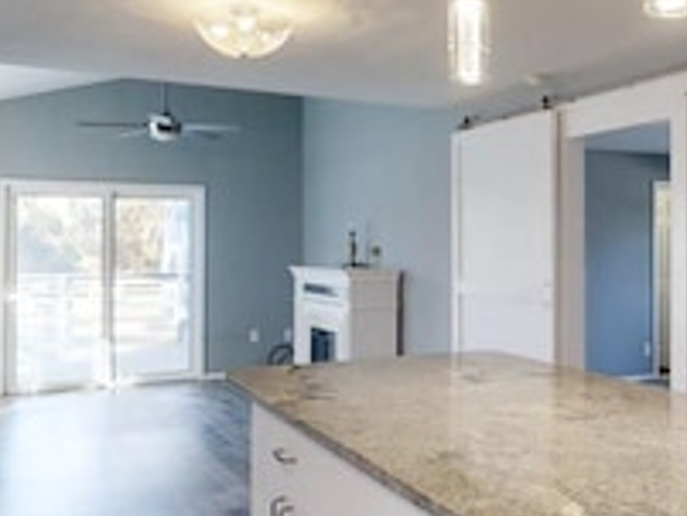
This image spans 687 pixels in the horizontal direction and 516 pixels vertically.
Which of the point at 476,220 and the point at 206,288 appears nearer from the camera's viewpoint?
the point at 476,220

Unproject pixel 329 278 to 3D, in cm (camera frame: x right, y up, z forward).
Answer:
(-6, -16, 738)

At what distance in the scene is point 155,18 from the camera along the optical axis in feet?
12.3

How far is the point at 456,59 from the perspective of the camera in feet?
7.04

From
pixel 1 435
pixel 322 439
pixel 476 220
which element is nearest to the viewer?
pixel 322 439

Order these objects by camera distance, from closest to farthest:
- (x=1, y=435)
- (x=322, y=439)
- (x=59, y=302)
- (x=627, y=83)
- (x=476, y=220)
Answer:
(x=322, y=439)
(x=627, y=83)
(x=476, y=220)
(x=1, y=435)
(x=59, y=302)

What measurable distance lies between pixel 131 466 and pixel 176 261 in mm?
3741

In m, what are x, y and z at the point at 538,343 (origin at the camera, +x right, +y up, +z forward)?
(1.14, -0.48, 4.89)

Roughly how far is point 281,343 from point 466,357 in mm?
6312

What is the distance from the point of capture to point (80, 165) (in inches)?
342

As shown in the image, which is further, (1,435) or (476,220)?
(1,435)

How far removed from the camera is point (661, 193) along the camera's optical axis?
25.4 feet

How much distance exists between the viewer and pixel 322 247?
8.70 meters

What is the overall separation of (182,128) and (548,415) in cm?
682

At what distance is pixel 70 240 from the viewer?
873cm

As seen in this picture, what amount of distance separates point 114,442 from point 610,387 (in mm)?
4561

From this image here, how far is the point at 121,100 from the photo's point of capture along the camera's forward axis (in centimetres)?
879

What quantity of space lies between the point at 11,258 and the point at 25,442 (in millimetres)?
2656

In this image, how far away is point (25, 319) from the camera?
856cm

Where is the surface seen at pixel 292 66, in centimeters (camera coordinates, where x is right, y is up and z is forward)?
(-24, 103, 469)

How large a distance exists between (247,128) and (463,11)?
23.8 feet

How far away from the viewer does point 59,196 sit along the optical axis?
869cm

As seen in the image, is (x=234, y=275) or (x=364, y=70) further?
(x=234, y=275)
